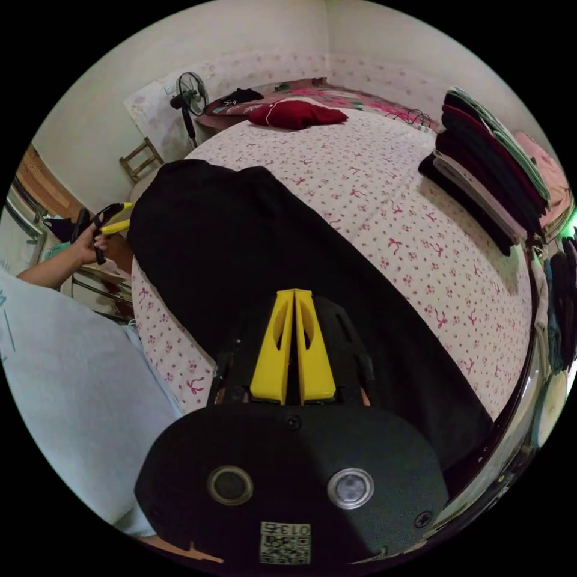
### Based on this photo, what's the distance between the spot at (x=398, y=333) and the spot at (x=296, y=259) (centimeters)?
18.7

### depth of the spot at (x=296, y=259)
Report lengths in centimeters.
25.3

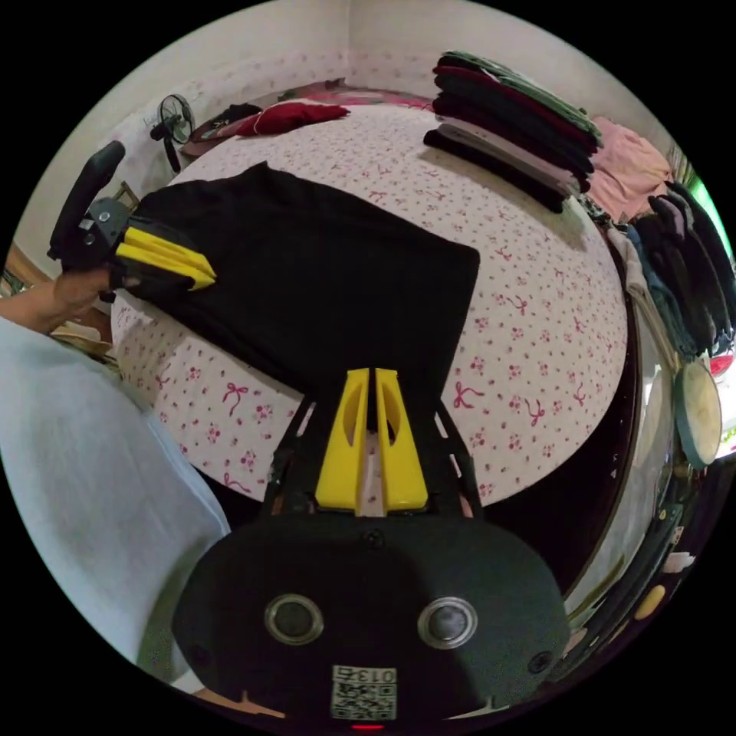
### Based on this photo, what's the distance between the spot at (x=507, y=405) and the spot at (x=487, y=393) (centimeters)?
2.9

### depth of the spot at (x=246, y=469)
Report lengths in centimeters.
18.9

